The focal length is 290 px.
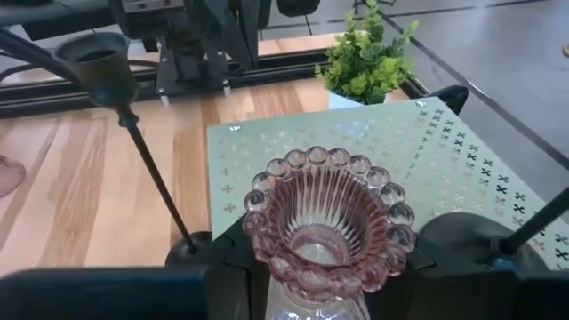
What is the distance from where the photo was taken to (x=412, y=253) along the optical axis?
0.216ft

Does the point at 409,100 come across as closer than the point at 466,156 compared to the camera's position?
No

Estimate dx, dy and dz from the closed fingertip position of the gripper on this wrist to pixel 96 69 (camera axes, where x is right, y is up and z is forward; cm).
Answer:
(-9.7, 6.1, 2.2)

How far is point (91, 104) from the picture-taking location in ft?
1.609

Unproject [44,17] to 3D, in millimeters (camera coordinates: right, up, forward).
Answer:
(-523, 315, 626)

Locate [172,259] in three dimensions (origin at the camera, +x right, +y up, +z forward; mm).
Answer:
(-117, -99, 298)

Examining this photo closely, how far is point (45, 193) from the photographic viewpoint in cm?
36.8

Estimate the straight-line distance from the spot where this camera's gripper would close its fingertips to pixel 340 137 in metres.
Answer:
0.131

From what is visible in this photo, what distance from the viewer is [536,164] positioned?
5.266 feet

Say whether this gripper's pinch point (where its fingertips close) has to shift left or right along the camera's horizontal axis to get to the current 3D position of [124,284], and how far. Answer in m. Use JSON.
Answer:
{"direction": "left", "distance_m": 0.031}

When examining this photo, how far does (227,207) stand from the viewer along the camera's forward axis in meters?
0.186

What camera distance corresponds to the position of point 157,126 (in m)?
0.459

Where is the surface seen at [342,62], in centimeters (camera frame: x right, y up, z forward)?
(7.1, 12.5, 36.4)

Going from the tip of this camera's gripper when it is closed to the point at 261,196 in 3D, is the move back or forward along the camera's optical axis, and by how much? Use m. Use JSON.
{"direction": "back", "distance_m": 0.032}

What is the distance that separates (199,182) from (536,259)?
1.102 ft

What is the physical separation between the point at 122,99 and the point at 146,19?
0.494ft

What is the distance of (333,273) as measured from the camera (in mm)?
66

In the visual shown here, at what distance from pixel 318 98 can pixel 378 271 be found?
0.465 metres

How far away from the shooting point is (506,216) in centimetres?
18.3

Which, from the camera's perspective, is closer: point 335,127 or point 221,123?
point 335,127

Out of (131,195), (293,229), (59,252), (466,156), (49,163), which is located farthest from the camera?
(49,163)

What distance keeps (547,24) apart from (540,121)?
1.786m

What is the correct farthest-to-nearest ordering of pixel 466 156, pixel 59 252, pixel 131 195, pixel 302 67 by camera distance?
pixel 302 67 → pixel 131 195 → pixel 59 252 → pixel 466 156

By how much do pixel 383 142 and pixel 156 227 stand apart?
0.267 m

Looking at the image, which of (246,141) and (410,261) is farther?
(246,141)

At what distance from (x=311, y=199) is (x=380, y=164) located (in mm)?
139

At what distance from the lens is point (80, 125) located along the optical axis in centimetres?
46.1
